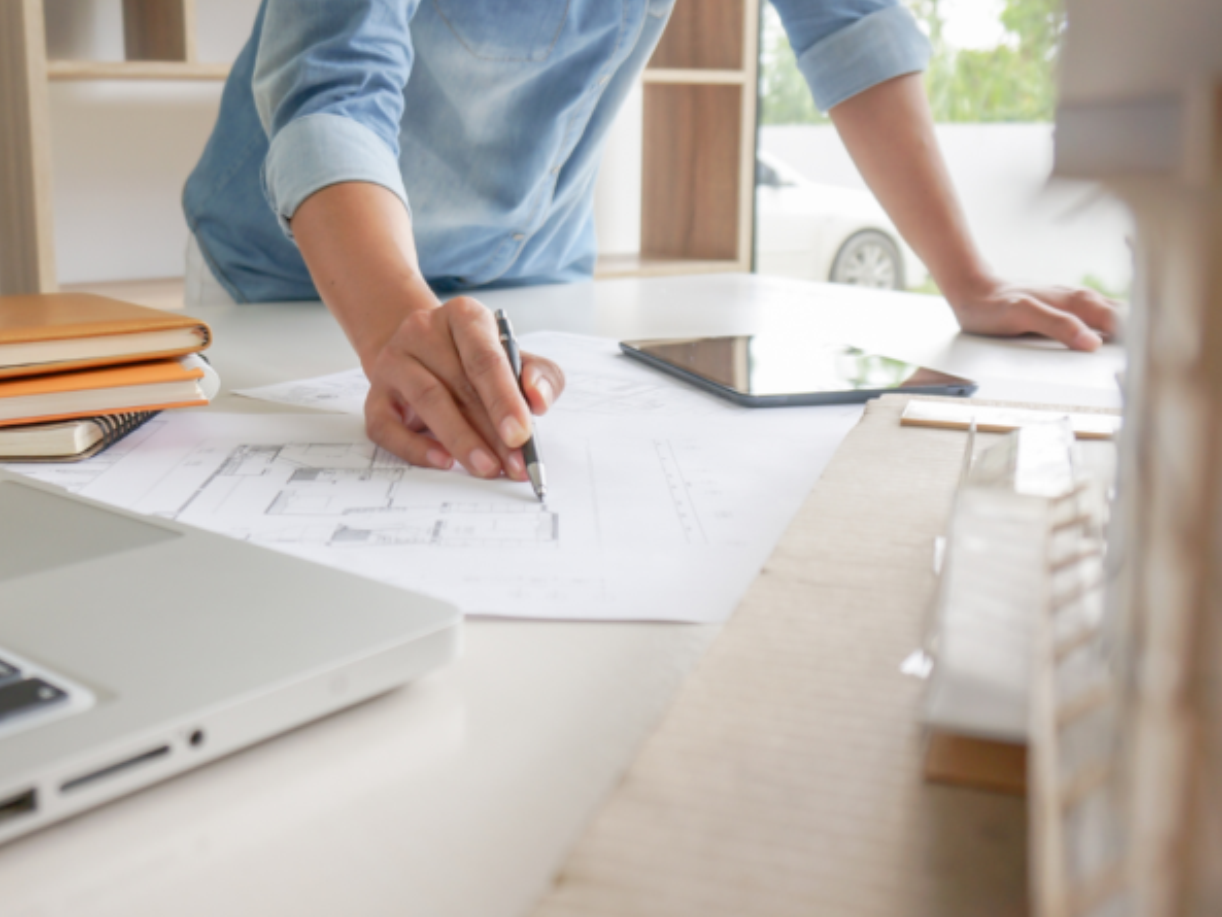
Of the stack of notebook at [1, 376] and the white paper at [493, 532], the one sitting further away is the stack of notebook.
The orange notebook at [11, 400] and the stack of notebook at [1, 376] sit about 2 cm from each other.
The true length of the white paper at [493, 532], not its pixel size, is 39 cm.
